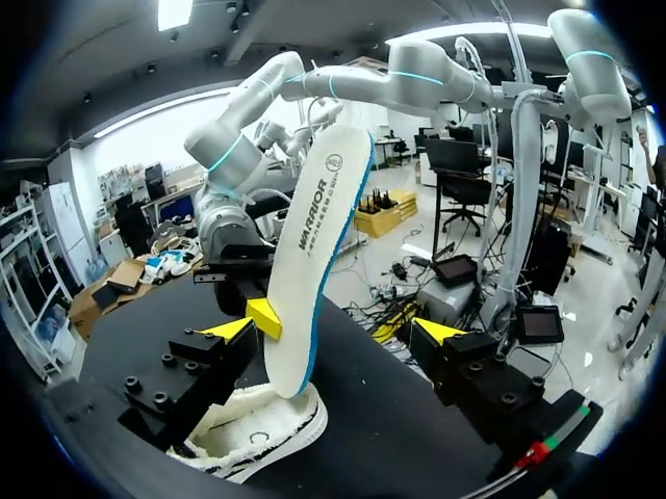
From the camera's viewpoint, is pixel (254, 406) closer in than the insole located at (312, 244)? Write 1 for yes and 0 for no.
0
Depth-wise, pixel (312, 423) or pixel (435, 319): which comes first?
Pixel (312, 423)
what's the real distance pixel (363, 224) to the insole located at (312, 244)
Use cm.
About 213.8 cm
Quick check: how far is pixel (364, 89) from pixel (298, 401), in cm?
About 56.5 cm
Please determine how far apart pixel (312, 423) and pixel (254, 406) are. Use cm.
About 7.9 cm
